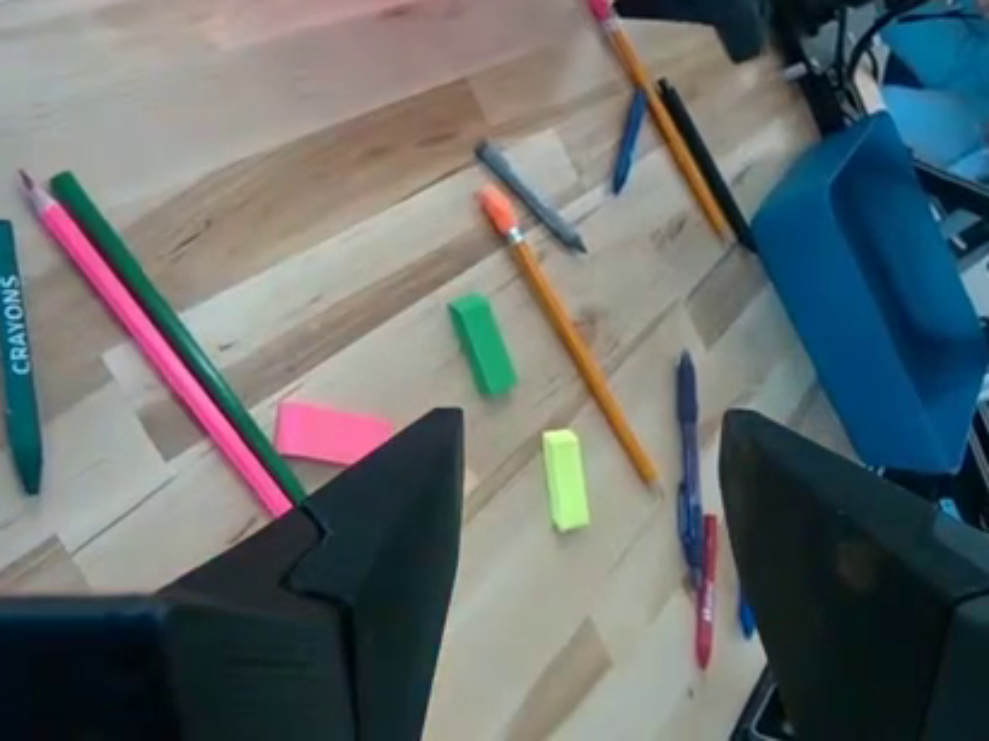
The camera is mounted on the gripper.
Is 'go left' good advice for getting the gripper to the teal crayon, judging by the camera view?
Answer:
Yes.
Would it be false to say the green eraser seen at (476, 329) is to the left of the teal crayon from the camera's view?
Answer:
Yes.
With only the camera's flash as light, would the green eraser receive more flash light than the teal crayon?
Answer:
No.
If the camera may only move in a straight line, which of the teal crayon or the green eraser is the shorter trip to bump?
Answer:
The teal crayon.
